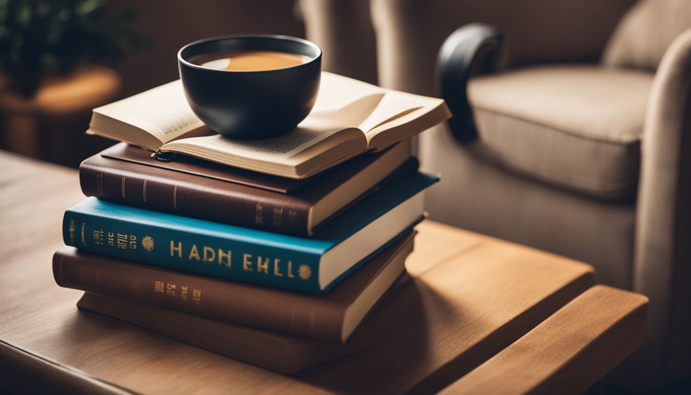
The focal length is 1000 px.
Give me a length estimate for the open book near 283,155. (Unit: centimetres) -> 29.6 centimeters
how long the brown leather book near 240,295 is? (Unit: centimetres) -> 25.1 centimeters
